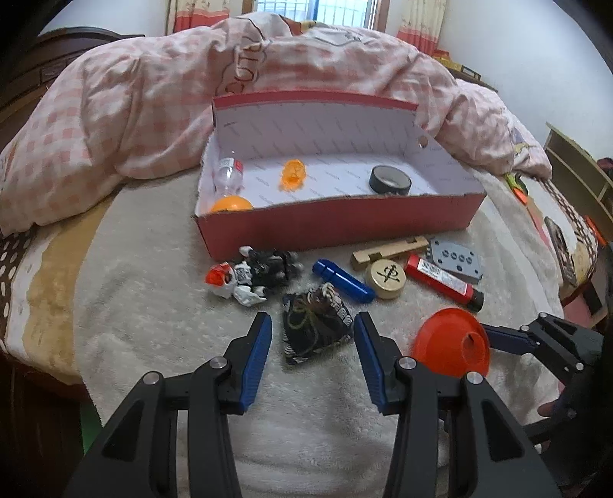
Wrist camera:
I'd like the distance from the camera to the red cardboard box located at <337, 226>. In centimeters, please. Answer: Somewhere near 17.6 centimeters.
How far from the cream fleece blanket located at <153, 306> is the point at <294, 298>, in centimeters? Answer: 10.8 centimeters or so.
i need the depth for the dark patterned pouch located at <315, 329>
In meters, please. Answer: Somewhere near 0.122 meters.
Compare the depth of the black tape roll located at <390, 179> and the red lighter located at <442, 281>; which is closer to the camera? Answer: That would be the red lighter.
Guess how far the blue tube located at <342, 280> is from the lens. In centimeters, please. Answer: It's roughly 16.3 centimeters from the lens.
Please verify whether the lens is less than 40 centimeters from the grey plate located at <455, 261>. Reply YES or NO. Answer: YES
